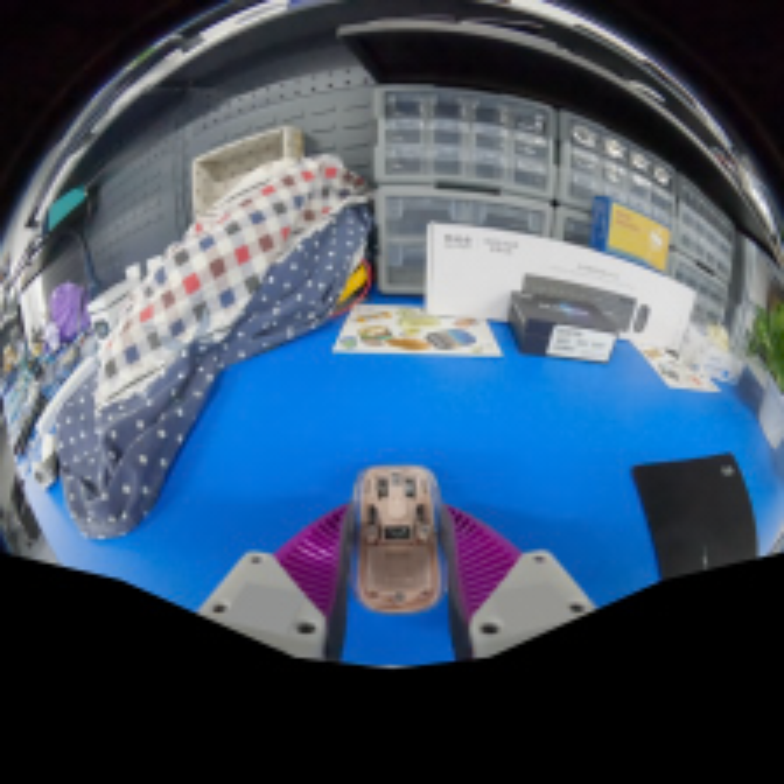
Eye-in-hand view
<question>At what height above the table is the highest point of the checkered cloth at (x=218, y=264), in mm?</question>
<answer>239 millimeters.</answer>
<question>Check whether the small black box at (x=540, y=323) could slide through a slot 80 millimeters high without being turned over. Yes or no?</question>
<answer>Yes.</answer>
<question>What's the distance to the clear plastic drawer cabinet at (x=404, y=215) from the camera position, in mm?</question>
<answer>423 millimeters.</answer>
